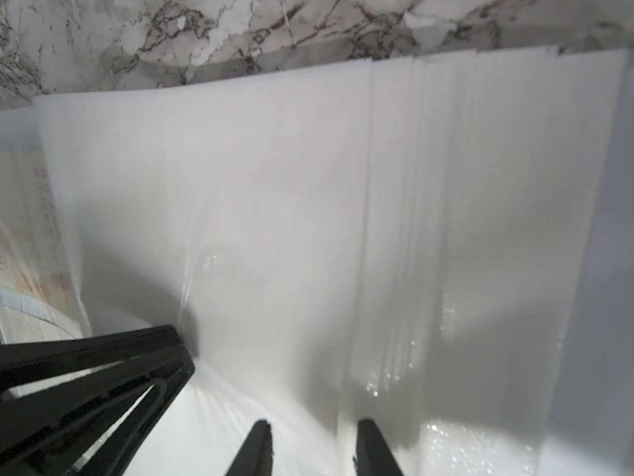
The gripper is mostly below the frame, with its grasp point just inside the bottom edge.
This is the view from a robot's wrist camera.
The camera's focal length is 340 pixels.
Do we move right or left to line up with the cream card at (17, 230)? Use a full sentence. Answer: Aligning the TCP with the cream card at (17, 230) requires a shift to the left.
